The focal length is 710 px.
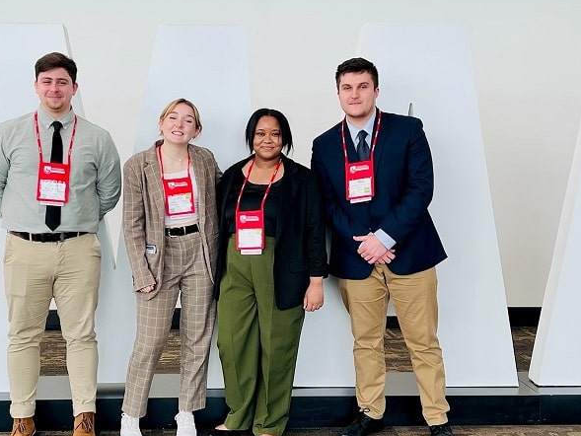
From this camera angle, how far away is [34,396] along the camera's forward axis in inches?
114

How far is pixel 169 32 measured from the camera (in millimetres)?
3284

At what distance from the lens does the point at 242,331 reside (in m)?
2.91

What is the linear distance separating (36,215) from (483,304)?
6.89 ft

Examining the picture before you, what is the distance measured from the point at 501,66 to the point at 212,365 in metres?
3.50

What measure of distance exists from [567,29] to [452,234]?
2939mm

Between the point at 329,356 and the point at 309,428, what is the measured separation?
360 millimetres

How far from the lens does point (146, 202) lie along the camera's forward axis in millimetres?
2843

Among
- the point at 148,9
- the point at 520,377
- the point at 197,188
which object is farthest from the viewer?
the point at 148,9

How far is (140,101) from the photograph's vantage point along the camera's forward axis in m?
5.24

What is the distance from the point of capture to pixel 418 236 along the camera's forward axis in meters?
2.99

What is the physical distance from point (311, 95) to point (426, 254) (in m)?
2.63

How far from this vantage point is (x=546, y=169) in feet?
18.5

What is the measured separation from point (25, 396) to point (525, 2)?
4.56 meters

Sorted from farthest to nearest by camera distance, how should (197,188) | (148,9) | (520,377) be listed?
1. (148,9)
2. (520,377)
3. (197,188)

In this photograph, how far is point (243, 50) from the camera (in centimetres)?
331

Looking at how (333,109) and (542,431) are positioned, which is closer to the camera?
(542,431)

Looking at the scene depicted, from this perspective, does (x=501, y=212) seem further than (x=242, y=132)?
Yes

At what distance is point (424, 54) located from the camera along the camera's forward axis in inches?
135

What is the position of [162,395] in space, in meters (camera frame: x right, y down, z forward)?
(-0.58, 0.81, 3.16)

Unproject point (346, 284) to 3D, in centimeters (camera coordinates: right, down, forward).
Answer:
(24, 29, 310)

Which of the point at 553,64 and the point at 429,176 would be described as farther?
the point at 553,64

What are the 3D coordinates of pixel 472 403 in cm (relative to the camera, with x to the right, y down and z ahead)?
(83, 85, 330)
